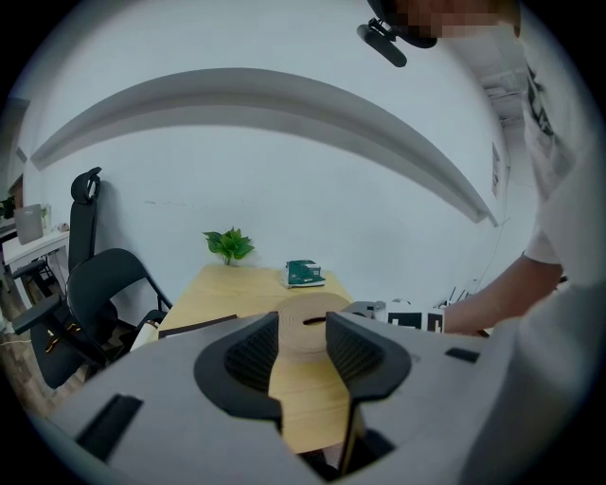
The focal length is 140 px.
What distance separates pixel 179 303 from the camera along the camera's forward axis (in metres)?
0.33

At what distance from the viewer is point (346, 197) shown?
0.63 metres

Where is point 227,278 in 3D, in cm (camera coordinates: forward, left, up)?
(51.3, 30.0, -14.5)

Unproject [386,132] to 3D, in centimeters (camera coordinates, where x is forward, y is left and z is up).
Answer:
(53.6, -40.2, 53.6)

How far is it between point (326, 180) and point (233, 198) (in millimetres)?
400

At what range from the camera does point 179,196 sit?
0.48 metres

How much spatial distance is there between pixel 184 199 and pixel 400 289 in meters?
1.39

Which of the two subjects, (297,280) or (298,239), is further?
(298,239)

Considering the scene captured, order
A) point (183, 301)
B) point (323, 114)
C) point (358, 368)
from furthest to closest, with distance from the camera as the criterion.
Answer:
point (323, 114), point (183, 301), point (358, 368)

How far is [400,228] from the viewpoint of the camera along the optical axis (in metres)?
0.75

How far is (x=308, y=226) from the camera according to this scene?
63.6 cm

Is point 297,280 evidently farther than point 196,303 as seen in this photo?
Yes

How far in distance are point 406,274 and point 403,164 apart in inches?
28.48

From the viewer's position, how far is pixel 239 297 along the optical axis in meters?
0.43

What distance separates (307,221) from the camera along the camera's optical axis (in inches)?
24.72

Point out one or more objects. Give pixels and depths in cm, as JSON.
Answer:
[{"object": "lid", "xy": [308, 326], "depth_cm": 29.5}]

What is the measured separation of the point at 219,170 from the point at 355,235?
68.5 centimetres

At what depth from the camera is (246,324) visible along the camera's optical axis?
0.287 ft
